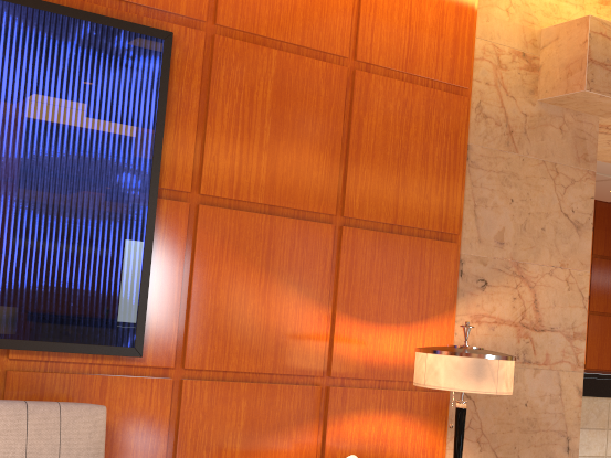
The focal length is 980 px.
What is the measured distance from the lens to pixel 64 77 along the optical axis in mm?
4106

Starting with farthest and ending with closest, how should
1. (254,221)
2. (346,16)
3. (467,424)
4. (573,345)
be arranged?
(573,345)
(467,424)
(346,16)
(254,221)

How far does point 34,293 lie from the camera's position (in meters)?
4.00

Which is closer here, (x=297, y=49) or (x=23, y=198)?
(x=23, y=198)

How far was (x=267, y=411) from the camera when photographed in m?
4.62

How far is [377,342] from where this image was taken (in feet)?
16.3

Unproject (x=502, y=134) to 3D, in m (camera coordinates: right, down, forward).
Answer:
(1.10, -0.53, 5.55)

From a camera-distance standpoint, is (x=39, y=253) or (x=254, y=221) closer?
(x=39, y=253)

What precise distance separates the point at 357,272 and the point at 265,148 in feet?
2.61

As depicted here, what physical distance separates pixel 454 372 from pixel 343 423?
0.79 meters

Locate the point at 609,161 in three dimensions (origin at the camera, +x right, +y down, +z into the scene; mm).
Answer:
(2247, -497, 7336)

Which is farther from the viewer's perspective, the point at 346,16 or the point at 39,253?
the point at 346,16

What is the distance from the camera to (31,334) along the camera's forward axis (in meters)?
3.98

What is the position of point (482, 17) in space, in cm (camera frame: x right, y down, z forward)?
(98, -118, 551)

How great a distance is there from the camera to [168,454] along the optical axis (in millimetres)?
4365

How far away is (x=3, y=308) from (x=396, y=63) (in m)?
2.38

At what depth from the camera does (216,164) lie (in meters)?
4.53

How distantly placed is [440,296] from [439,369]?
36.1 inches

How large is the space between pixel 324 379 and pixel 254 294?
1.93ft

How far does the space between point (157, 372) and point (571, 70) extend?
2.88 metres

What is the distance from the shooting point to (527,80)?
5676 millimetres

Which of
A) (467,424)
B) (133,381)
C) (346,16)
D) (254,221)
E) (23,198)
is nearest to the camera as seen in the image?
(23,198)

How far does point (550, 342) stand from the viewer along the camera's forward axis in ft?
18.7
